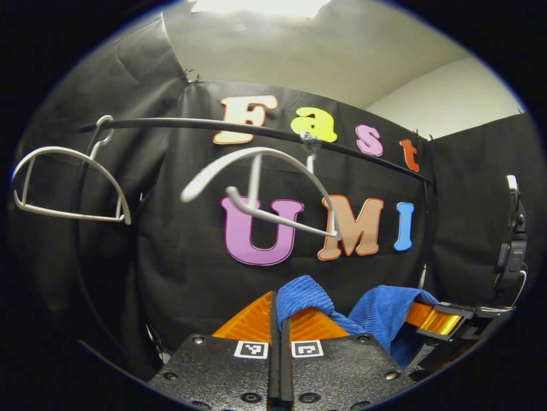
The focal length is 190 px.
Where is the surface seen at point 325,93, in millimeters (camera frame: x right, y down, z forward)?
(590, -1473, 1684)

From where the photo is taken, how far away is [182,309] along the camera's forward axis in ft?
1.671

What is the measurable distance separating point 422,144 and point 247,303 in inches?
62.76

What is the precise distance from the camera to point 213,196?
63.5cm

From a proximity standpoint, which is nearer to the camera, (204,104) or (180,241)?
(180,241)

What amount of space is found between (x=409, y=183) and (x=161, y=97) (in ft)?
4.309

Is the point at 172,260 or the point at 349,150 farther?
the point at 172,260

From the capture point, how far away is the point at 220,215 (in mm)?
634

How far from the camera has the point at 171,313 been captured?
48.7 centimetres

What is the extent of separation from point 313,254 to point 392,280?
0.499 meters

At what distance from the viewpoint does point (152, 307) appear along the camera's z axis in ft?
1.527

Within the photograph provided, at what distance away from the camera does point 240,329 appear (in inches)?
3.07

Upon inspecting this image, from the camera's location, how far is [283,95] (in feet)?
2.506

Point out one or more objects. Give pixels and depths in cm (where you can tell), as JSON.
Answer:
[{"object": "rail", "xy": [257, 130], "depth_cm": 26.0}, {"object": "blue cloth", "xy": [382, 311]}]

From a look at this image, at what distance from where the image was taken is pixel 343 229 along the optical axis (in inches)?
27.51

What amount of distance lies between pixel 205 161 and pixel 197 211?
217mm

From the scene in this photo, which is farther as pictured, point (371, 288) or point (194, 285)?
point (371, 288)

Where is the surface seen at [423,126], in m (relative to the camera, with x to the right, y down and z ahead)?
(1.352, -0.832, 1.085)
